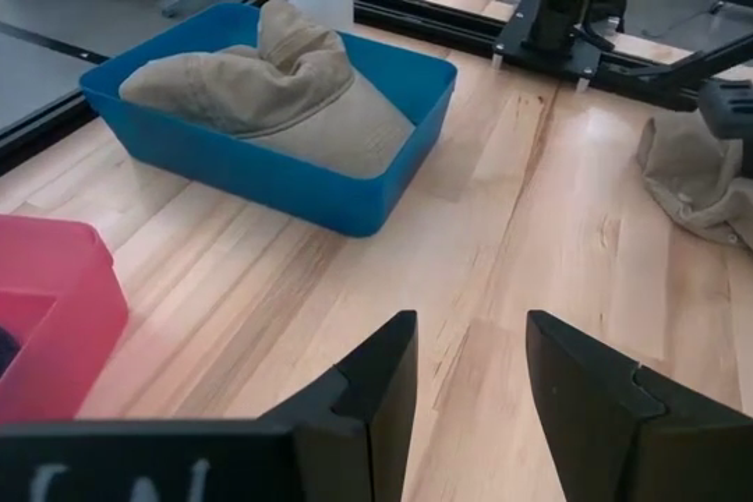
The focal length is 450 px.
right shift needed to reach the tan hat at column 723, row 202? Return JSON.
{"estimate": true}
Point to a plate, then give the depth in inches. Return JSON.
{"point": null, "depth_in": null}
